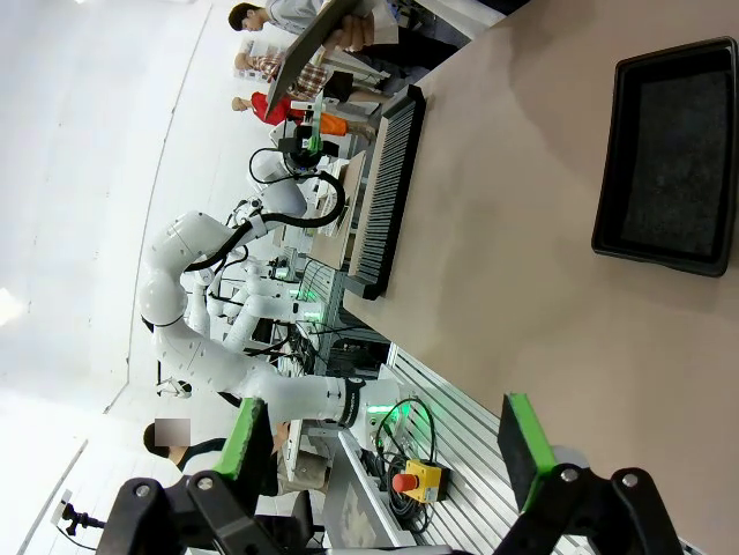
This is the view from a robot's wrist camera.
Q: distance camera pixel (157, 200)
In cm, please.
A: About 431.9 cm
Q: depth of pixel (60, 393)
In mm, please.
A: About 3885 mm
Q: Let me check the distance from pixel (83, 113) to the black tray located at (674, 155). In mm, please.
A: About 5303 mm
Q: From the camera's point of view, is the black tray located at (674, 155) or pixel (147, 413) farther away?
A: Pixel (147, 413)
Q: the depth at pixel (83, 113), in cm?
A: About 370.7 cm
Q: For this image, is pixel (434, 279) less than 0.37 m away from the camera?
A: No
